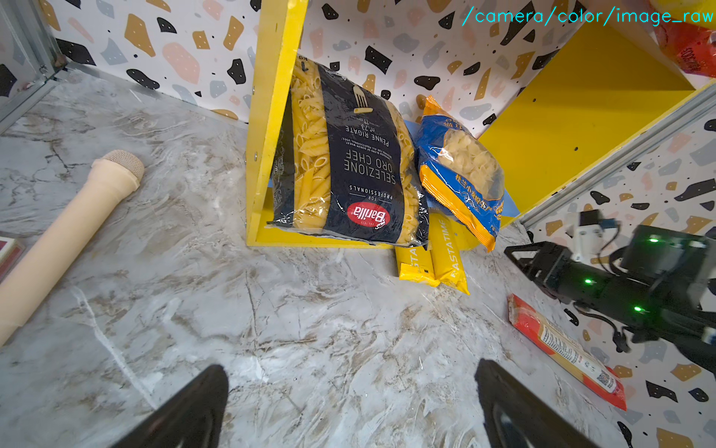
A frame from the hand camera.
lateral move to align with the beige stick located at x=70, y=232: Left: 312 millimetres.
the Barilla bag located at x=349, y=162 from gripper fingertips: 224 millimetres.
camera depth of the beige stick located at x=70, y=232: 279 millimetres.
